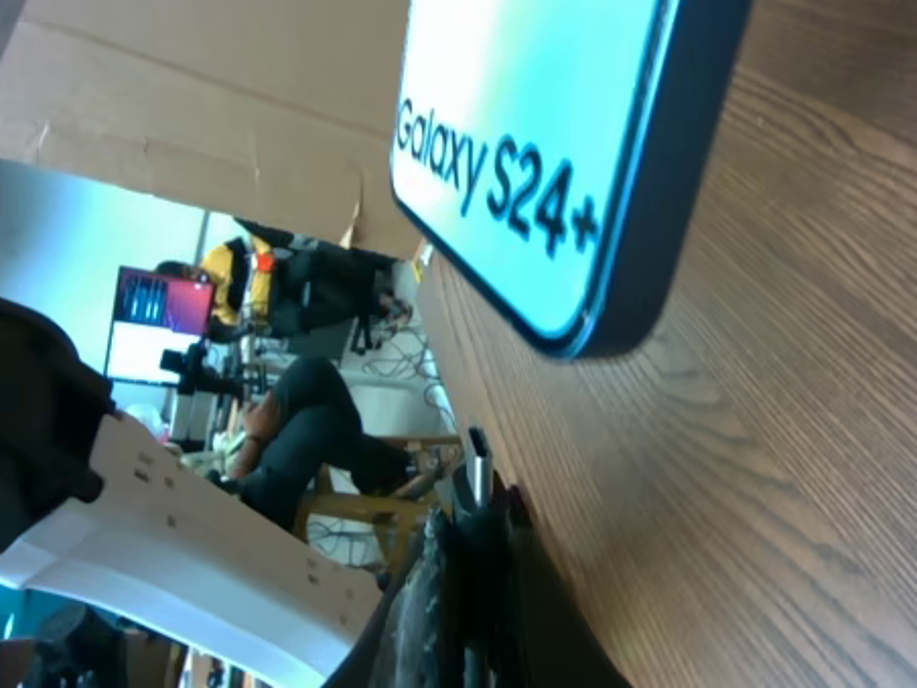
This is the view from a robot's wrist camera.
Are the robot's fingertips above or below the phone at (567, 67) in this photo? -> Below.
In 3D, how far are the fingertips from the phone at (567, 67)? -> 68 mm.
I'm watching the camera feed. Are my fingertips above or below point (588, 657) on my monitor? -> Above.
